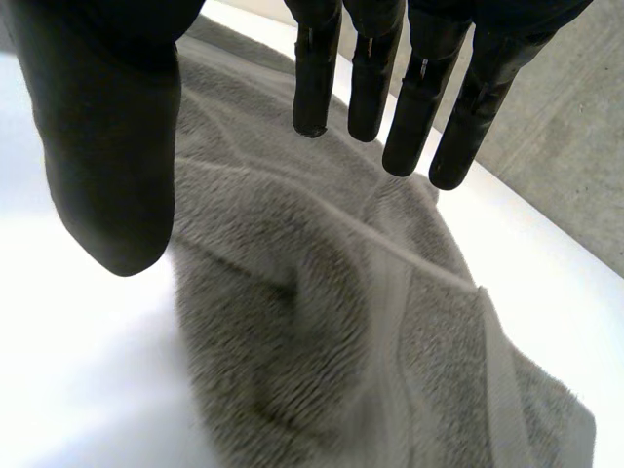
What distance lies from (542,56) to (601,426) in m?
0.54

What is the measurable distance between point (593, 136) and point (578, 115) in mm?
37

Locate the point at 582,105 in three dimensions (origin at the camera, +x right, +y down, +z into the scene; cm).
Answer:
(39.7, -18.1, 55.1)

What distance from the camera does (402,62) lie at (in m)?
0.75

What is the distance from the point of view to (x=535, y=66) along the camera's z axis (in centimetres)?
58.9

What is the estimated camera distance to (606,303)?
435 mm

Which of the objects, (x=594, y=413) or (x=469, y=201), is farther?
(x=469, y=201)

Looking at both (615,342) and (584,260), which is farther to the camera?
(584,260)

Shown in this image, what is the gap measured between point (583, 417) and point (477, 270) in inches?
5.38

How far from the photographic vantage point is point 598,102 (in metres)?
0.54

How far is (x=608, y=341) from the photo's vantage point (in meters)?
0.36

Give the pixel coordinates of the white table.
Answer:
(68, 391)

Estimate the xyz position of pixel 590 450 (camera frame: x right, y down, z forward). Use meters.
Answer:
(0.174, 0.136, 0.236)

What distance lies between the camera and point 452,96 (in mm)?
688

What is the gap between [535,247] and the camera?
475 mm

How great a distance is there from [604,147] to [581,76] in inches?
4.26

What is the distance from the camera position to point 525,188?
2.025 ft
